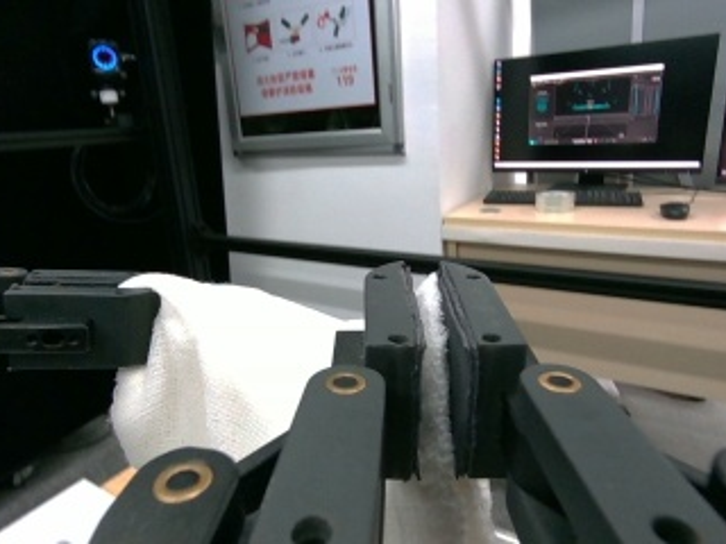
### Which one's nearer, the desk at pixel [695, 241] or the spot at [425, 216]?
desk at pixel [695, 241]

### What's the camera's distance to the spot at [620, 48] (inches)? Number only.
53.7

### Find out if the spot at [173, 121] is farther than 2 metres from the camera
Nope.

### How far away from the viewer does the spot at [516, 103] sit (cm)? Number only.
157.0

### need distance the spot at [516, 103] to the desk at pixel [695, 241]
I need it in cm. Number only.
75.0

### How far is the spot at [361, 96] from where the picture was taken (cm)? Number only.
135.8

